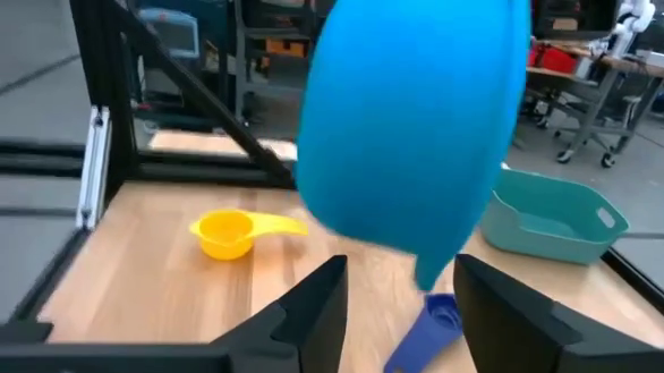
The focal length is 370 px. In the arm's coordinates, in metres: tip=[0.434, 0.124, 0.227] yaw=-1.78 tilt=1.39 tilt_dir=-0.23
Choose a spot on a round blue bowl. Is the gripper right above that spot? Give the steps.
Round blue bowl: at (414, 125)
Spot straight below the gripper: (399, 267)
Error right in the image ≈ -0.004 m
Error up in the image ≈ -0.001 m
Image right, in the arm's axes = (cos(yaw), sin(yaw)) = (cos(-1.78), sin(-1.78)) = (-0.208, -0.978)
Image up, in the arm's axes = (-sin(yaw), cos(yaw)) = (0.978, -0.208)
Move = error right · image right + error up · image up = -0.004 · (-0.208, -0.978) + (-0.001) · (0.978, -0.208) = (0.000, 0.004) m
New position = tip + move = (0.434, 0.124) + (0.000, 0.004) = (0.434, 0.128) m
Length of the move = √(0.000² + 0.004²) = 0.004 m
Lined up (within 0.02 m)? 0.004 < 0.02, so yes
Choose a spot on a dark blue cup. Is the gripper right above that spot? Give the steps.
Dark blue cup: at (423, 338)
Spot straight below the gripper: (399, 267)
Error right in the image ≈ 0.075 m
Error up in the image ≈ 0.153 m (measured in the arm's xy plane; from this camera angle, the point appears below the landing spot)
Image right, in the arm's axes = (cos(yaw), sin(yaw)) = (cos(-1.78), sin(-1.78)) = (-0.208, -0.978)
Image up, in the arm's axes = (-sin(yaw), cos(yaw)) = (0.978, -0.208)
Move = error right · image right + error up · image up = 0.075 · (-0.208, -0.978) + 0.153 · (0.978, -0.208) = (0.134, -0.105) m
New position = tip + move = (0.434, 0.124) + (0.134, -0.105) = (0.568, 0.019) m
Length of the move = √(0.134² + (-0.105)²) = 0.170 m
Lined up (within 0.02 m)? 0.170 ≥ 0.02, so no
